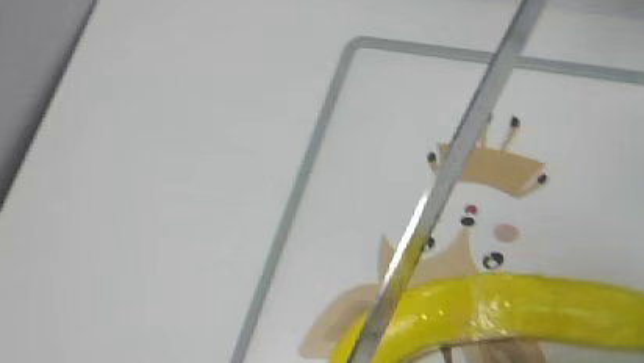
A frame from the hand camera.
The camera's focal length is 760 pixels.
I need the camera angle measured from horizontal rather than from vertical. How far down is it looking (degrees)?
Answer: Approx. 66 deg.
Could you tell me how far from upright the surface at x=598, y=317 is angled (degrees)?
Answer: Approx. 59 deg.
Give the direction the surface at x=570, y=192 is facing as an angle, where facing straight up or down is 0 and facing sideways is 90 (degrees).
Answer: Approx. 1 deg.
